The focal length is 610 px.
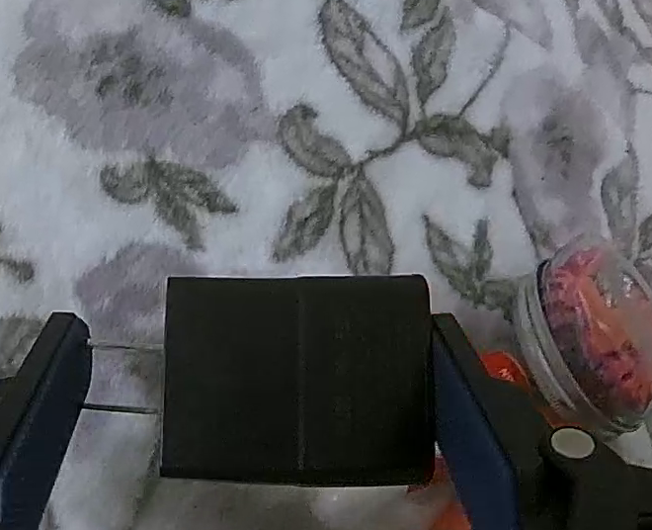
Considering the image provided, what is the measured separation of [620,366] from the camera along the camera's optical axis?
0.553 ft

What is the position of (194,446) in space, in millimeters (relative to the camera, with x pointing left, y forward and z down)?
(22, 100, 32)

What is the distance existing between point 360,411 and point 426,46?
5.82 inches

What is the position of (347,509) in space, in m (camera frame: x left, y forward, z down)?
(-0.008, 0.168, 0.072)

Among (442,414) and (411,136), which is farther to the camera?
(411,136)

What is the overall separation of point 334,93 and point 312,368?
0.11 metres

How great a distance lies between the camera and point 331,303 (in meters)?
0.11

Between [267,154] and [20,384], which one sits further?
[267,154]

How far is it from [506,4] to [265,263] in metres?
0.16

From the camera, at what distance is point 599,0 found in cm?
28.0

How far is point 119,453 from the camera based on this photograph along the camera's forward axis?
14.0 cm

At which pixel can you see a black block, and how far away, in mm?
[295,380], 105 mm

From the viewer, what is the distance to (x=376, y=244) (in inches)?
7.30

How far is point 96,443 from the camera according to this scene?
0.14 m

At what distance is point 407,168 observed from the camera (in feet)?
0.64

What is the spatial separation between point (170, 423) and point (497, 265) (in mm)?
141

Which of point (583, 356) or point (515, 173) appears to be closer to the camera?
point (583, 356)

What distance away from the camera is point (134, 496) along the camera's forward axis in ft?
0.46
